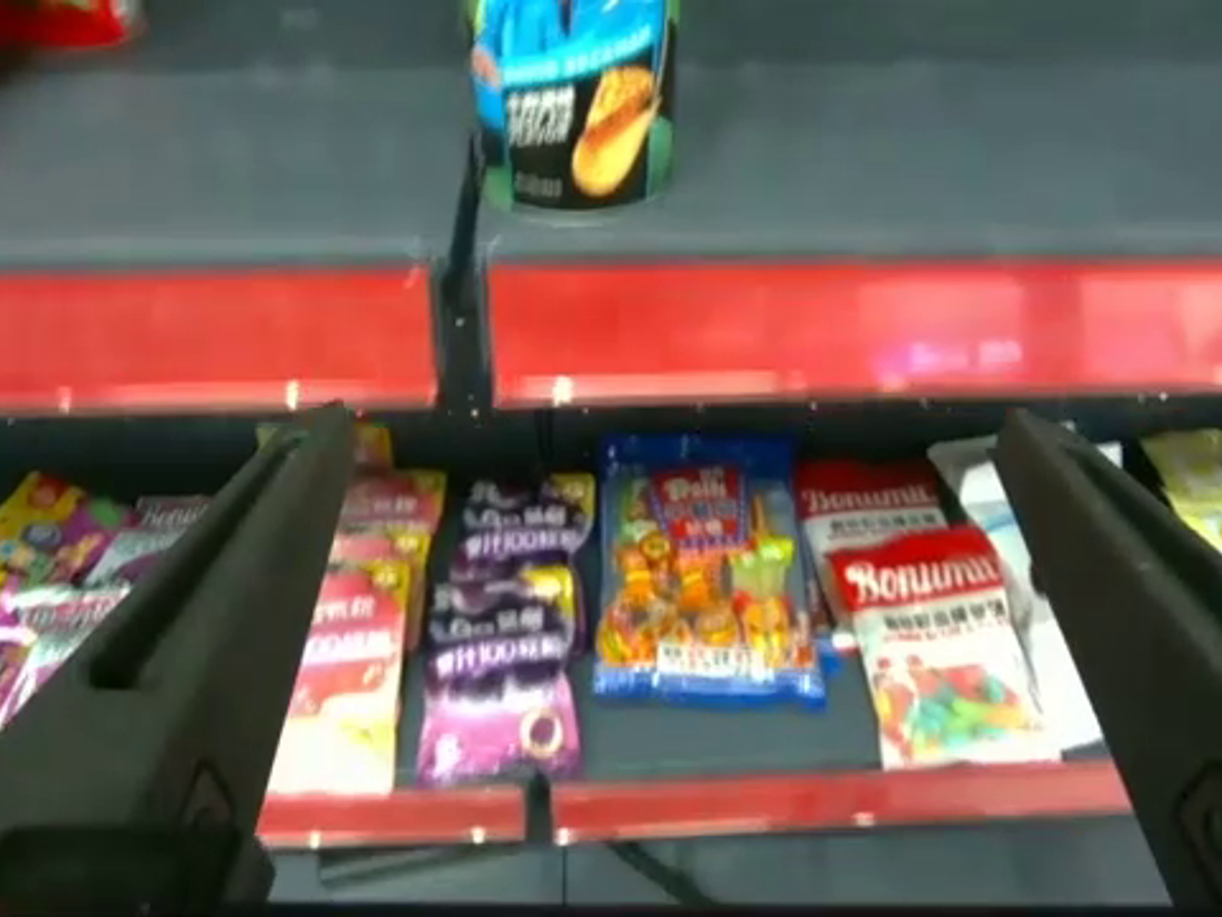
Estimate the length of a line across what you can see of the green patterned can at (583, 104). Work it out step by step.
Actual span ≈ 5.7 cm
Opposite edges: (477, 104), (670, 104)
Apparent span = 670 - 477 = 193 px
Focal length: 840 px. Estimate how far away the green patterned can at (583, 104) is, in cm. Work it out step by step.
Depth = focal length · actual span / apparent span = 840 · 5.7 / 193 = 24.8 cm
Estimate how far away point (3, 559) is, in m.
0.660
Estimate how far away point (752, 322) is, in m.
0.254
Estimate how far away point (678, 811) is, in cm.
56.1
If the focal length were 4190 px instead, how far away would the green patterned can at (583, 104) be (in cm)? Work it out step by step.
Depth = focal length · actual span / apparent span = 4190 · 5.7 / 193 = 123.7 cm
